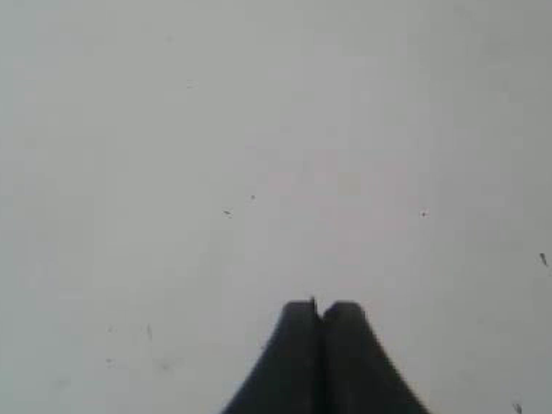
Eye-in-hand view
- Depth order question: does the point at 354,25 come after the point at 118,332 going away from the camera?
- Yes.
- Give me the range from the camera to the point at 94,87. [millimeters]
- Approximately 414 mm.
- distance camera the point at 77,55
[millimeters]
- Approximately 437 mm.
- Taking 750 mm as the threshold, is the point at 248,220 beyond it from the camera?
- No.
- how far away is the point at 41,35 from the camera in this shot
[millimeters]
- Approximately 453 mm.
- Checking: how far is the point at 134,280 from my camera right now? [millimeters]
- Approximately 313 mm.
